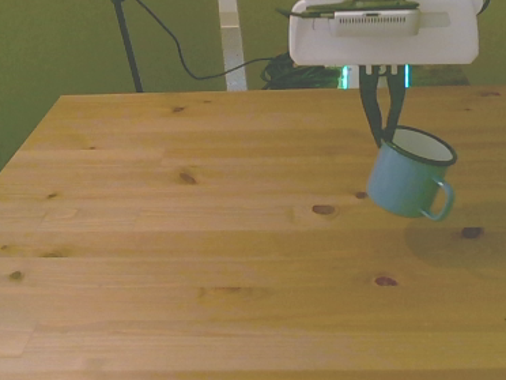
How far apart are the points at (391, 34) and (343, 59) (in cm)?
5.7
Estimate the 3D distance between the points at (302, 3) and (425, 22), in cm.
12.7
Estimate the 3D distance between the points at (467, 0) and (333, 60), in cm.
14.8
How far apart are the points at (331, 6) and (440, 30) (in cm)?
11.3
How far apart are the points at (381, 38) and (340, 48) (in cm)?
4.5
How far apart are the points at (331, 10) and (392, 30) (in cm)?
6.7
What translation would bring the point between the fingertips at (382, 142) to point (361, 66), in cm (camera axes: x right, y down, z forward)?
-3.0, -8.4, -3.7
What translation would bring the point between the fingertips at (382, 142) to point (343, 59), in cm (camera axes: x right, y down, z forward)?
-4.9, -9.1, -4.2
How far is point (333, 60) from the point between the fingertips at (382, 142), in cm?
11.4
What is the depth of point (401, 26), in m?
0.551
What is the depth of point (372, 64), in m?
0.580
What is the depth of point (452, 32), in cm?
54.0
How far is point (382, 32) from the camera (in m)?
0.558
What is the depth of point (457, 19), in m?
0.534
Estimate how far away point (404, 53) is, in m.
0.560
